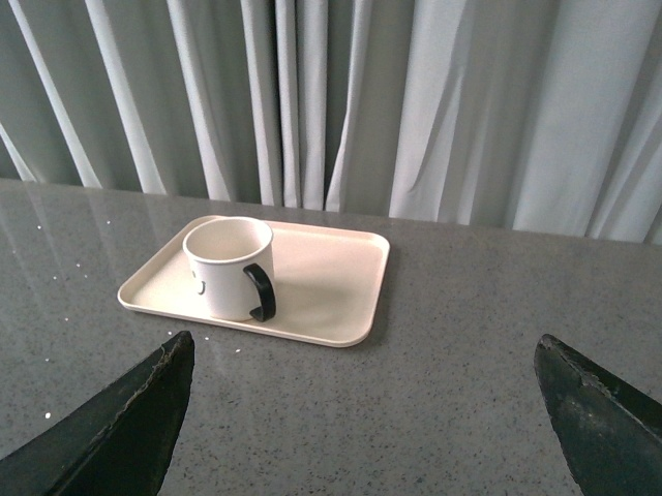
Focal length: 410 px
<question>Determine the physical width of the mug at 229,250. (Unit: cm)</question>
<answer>Around 8.1 cm, I'd say.</answer>
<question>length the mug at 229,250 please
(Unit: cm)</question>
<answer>11.8 cm end to end.</answer>
